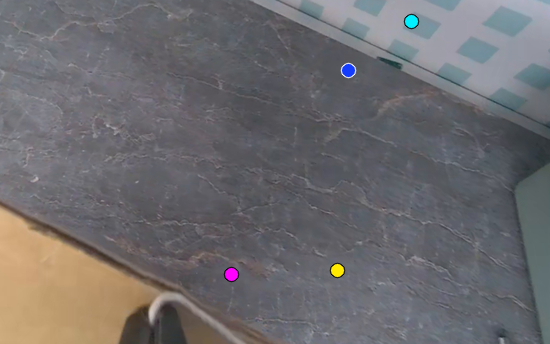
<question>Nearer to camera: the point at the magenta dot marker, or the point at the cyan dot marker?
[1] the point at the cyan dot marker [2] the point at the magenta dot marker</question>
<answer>[2] the point at the magenta dot marker</answer>
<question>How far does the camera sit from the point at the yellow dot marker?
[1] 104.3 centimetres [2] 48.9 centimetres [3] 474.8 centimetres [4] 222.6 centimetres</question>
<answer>[2] 48.9 centimetres</answer>
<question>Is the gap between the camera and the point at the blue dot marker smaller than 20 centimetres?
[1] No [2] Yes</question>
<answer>[1] No</answer>
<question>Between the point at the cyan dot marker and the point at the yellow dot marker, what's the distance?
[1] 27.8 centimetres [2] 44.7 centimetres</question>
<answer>[1] 27.8 centimetres</answer>
